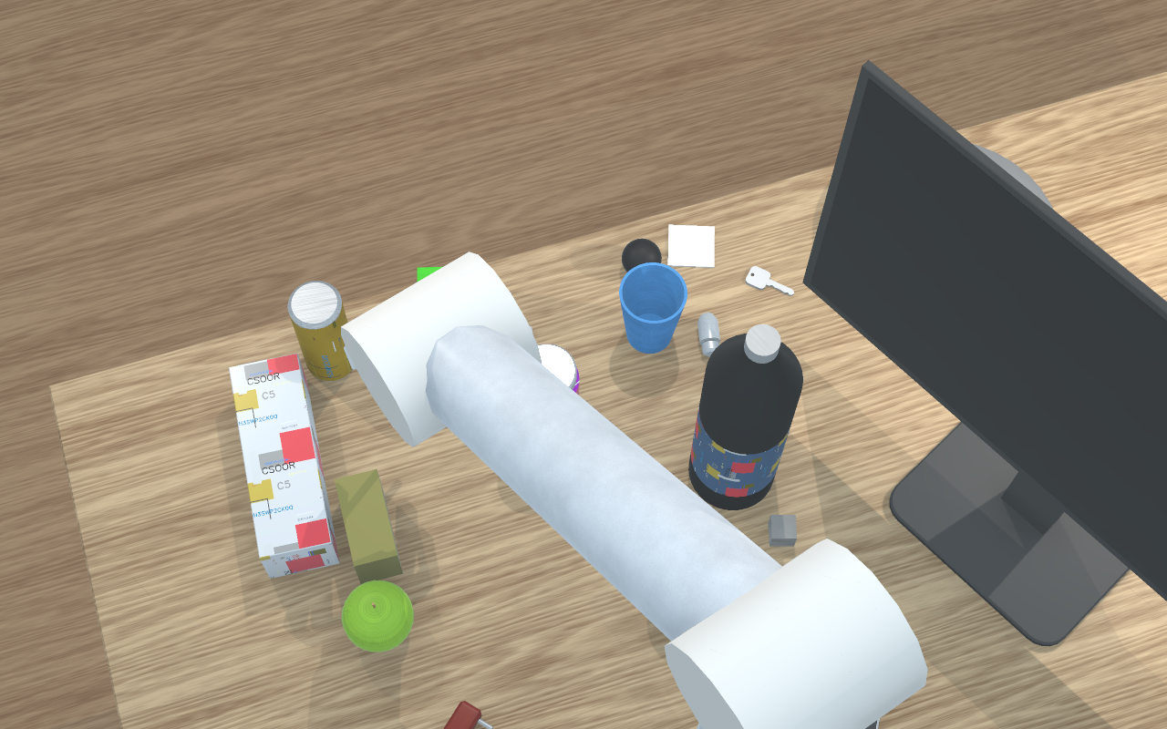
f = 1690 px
Question: From the camera's point of view, is the spot at pixel (664, 493) more than 9 feet away? Reply YES or NO.
Answer: NO

Question: What is the depth value of the tile near (691, 246)? Answer in feet. Number only.
Answer: 6.0

Question: I'm wondering how far the can near (320, 329) is from the spot at pixel (664, 493). Answer in feet. Number only.
Answer: 2.1

Question: Who's farther from the camera here, the bottle near (744, 418) or the cup near (652, 302)?
Answer: cup

